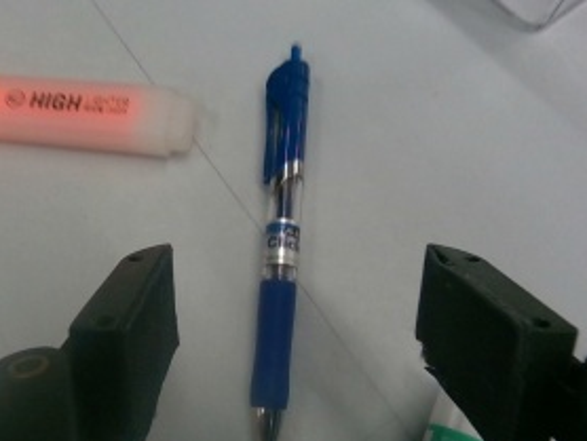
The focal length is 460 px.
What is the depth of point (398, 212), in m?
0.16
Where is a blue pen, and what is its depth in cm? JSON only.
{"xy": [290, 79], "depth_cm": 16.7}
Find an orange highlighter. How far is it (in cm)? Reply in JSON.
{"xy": [127, 119], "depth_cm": 15.9}
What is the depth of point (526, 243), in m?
0.16
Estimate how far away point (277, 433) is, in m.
0.14
